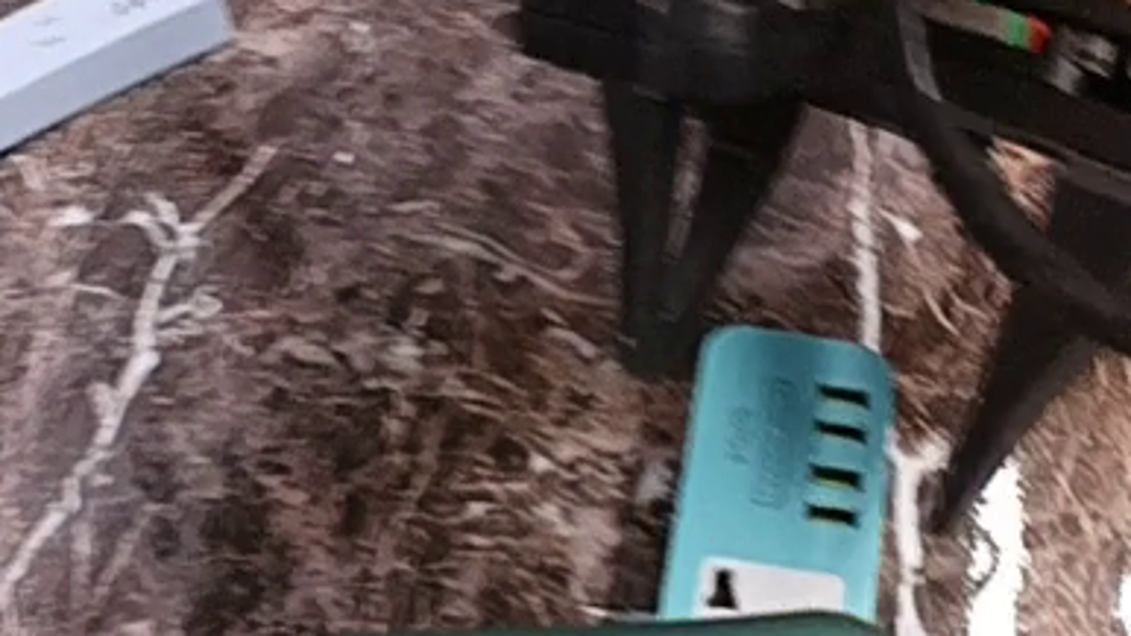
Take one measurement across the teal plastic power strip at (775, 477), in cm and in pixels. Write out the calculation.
Real size ≈ 4.9 cm
Edges: (685, 471), (886, 486)
Size in the image = √((886 − 685)² + (486 − 471)²) = 202 px
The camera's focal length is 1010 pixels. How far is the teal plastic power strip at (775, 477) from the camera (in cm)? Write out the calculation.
Distance from the camera = focal length × real size / size in the image = 1010 × 4.9 / 202 = 24.5 cm
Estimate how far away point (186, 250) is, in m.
0.305
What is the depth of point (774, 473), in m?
0.237
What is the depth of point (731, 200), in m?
0.235
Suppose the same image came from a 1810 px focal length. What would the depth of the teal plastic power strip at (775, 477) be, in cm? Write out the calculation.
Distance from the camera = focal length × real size / size in the image = 1810 × 4.9 / 202 = 43.9 cm
